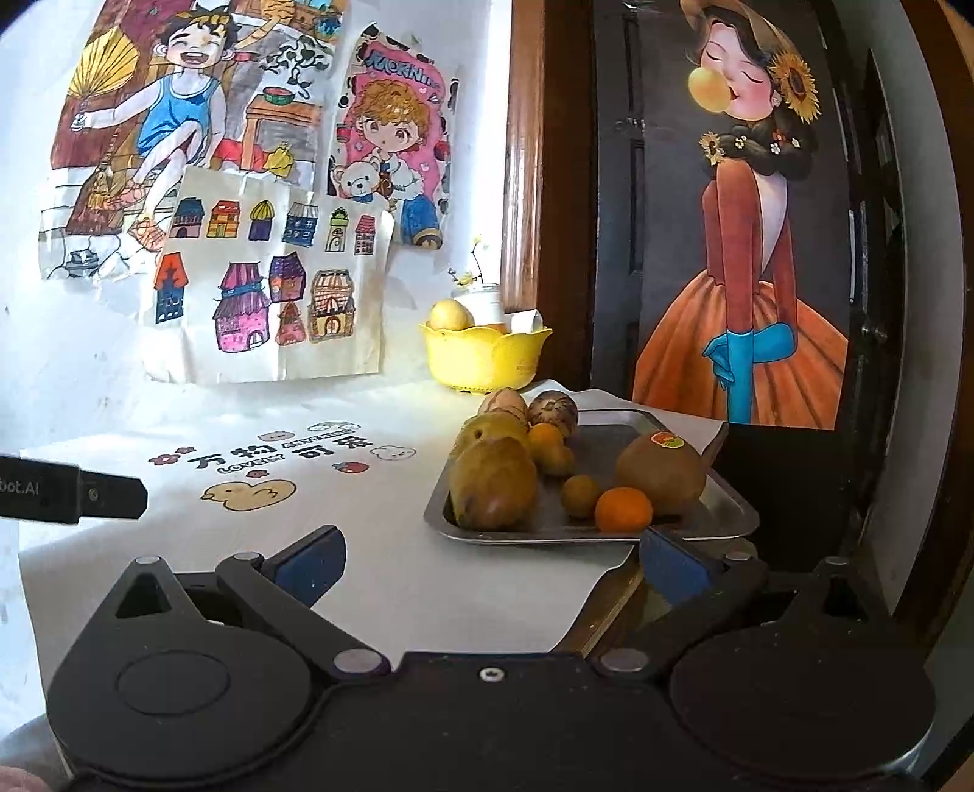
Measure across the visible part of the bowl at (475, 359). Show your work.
Real size ≈ 16.7 cm
Edges: (428, 358), (538, 361)
Apparent size = sqrt((538 - 428)^2 + (361 - 358)^2) = 110 px
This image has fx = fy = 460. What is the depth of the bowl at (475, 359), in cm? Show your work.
Depth = focal length * real size / apparent size = 460 * 16.7 / 110 = 69.8 cm
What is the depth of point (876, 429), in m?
0.96
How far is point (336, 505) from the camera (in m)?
0.29
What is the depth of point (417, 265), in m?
0.72
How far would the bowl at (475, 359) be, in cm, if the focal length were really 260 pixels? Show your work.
Depth = focal length * real size / apparent size = 260 * 16.7 / 110 = 39.5 cm
